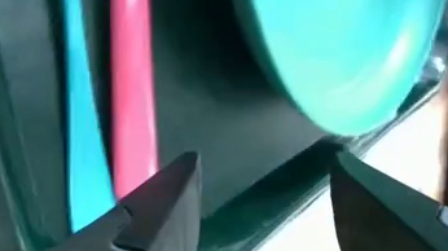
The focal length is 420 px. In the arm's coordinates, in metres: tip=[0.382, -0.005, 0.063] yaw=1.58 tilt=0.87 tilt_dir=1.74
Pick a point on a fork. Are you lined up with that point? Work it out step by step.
Fork: at (132, 84)
Spot straight below the gripper: (128, 127)
Error right in the picture ≈ 0.003 m
Error up in the picture ≈ 0.016 m
Picture right, in the arm's axes = (cos(yaw), sin(yaw)) = (cos(1.58), sin(1.58)) = (-0.009, 1.000)
Picture up, in the arm's axes = (-sin(yaw), cos(yaw)) = (-1.000, -0.009)
Move = error right × picture right + error up × picture up = 0.003 × (-0.009, 1.000) + 0.016 × (-1.000, -0.009) = (-0.016, 0.003) m
Goal = tip + move = (0.382, -0.005) + (-0.016, 0.003) = (0.366, -0.002) m
Length of the move = √((-0.016)² + 0.003²) = 0.016 m
Lined up (within 0.02 m)? 0.016 < 0.02, so yes
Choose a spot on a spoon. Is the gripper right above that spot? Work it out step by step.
Spoon: at (82, 124)
Spot straight below the gripper: (128, 127)
Error right in the picture ≈ -0.014 m
Error up in the picture ≈ 0.003 m
Picture right, in the arm's axes = (cos(yaw), sin(yaw)) = (cos(1.58), sin(1.58)) = (-0.009, 1.000)
Picture up, in the arm's axes = (-sin(yaw), cos(yaw)) = (-1.000, -0.009)
Move = error right × picture right + error up × picture up = -0.014 × (-0.009, 1.000) + 0.003 × (-1.000, -0.009) = (-0.003, -0.014) m
Goal = tip + move = (0.382, -0.005) + (-0.003, -0.014) = (0.379, -0.019) m
Length of the move = √((-0.003)² + (-0.014)²) = 0.014 m
Lined up (within 0.02 m)? 0.014 < 0.02, so yes
